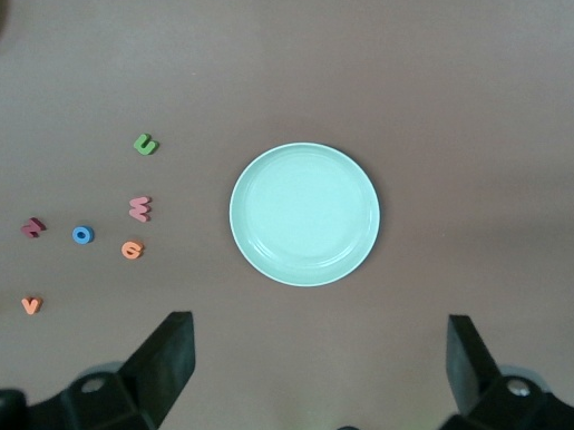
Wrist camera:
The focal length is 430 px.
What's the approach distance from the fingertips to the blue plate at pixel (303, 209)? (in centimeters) About 42.5 cm
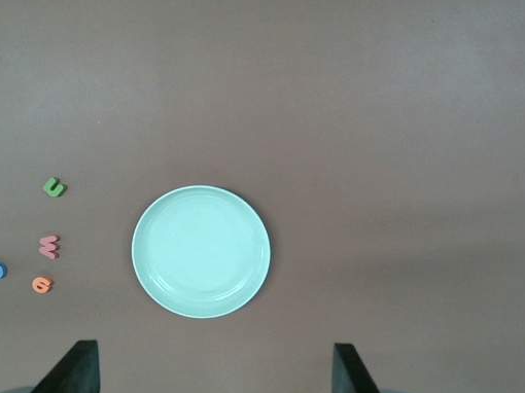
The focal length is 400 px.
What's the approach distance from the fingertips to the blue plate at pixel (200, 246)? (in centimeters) About 42.5 cm
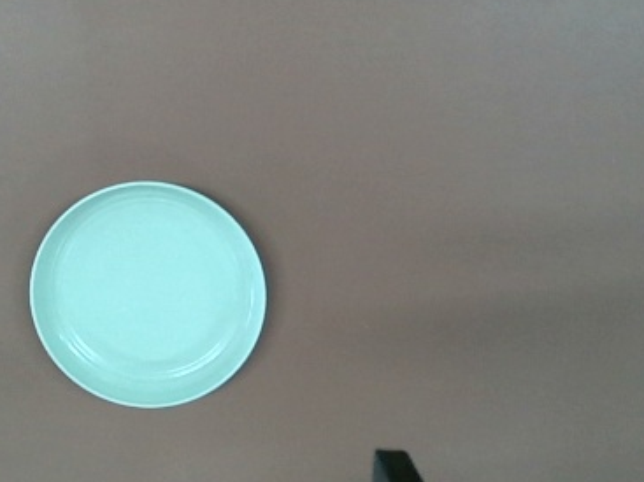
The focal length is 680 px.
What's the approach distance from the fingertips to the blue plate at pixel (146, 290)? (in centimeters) About 42.6 cm
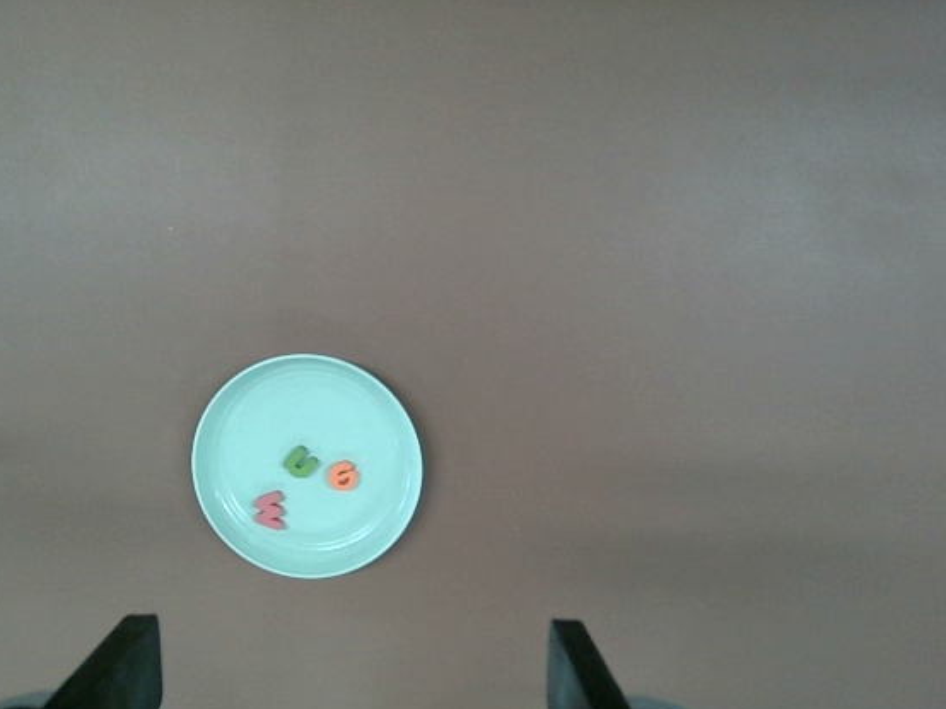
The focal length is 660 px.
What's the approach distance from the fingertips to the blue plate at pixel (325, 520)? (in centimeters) About 42.3 cm
